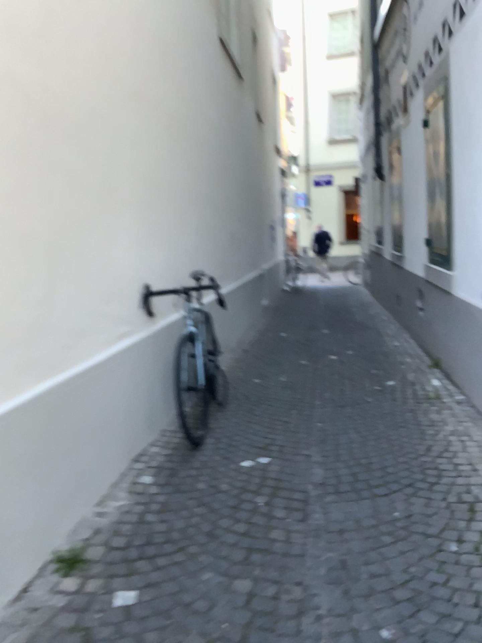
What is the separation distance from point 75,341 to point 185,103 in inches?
111

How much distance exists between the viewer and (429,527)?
7.54ft

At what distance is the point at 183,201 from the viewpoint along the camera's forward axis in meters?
4.45

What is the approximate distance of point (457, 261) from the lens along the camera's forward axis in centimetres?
408

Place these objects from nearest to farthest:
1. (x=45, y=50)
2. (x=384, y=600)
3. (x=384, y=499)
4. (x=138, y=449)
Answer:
(x=384, y=600)
(x=45, y=50)
(x=384, y=499)
(x=138, y=449)

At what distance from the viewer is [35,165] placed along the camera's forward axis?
85.8 inches

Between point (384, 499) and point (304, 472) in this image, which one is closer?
point (384, 499)

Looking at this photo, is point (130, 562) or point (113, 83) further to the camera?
point (113, 83)

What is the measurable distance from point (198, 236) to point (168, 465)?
2.43 metres

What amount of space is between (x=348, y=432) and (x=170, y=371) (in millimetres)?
1264

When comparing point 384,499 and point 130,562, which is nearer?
point 130,562

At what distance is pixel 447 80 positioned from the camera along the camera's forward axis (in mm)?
3992

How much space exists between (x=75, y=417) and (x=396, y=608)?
4.93ft

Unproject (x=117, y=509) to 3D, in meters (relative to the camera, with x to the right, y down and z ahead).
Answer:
(-0.57, 0.91, 2.51)

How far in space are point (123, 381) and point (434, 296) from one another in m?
2.97

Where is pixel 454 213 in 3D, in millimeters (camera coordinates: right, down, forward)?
(1629, -766, 4090)

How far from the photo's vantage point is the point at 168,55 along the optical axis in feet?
13.3

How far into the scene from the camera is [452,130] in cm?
398

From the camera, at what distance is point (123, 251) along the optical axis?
3.14m

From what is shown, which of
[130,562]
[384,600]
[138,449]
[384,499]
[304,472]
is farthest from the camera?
[138,449]

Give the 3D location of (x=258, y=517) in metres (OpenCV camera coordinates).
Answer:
(0.09, 0.93, 2.47)

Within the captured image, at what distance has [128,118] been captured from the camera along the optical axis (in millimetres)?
3221

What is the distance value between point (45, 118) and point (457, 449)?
271 centimetres
